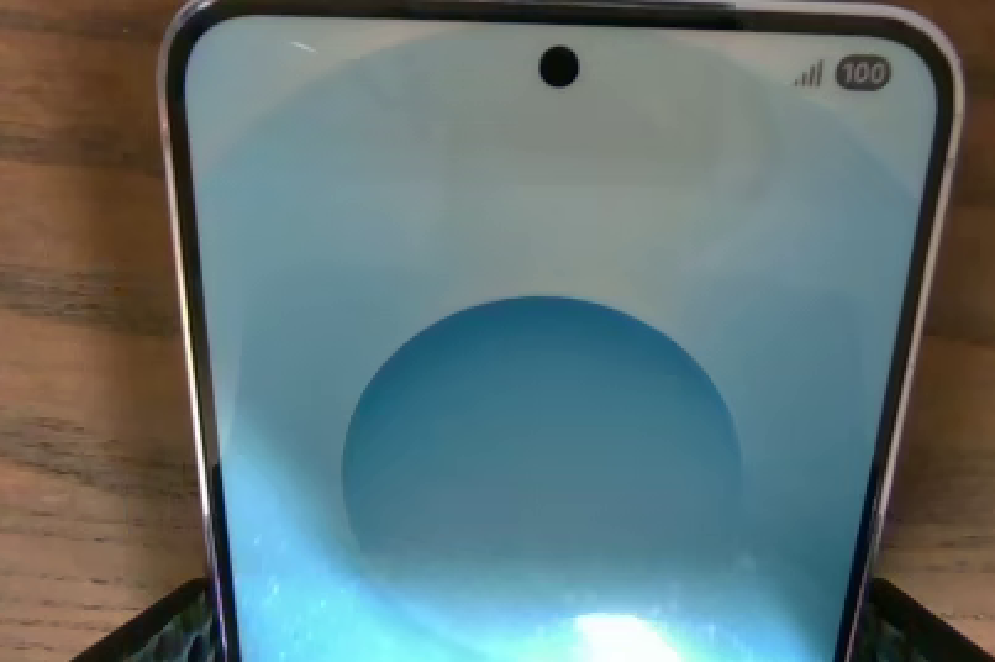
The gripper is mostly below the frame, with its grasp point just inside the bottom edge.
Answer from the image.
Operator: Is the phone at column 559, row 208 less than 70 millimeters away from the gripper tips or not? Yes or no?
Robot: Yes.
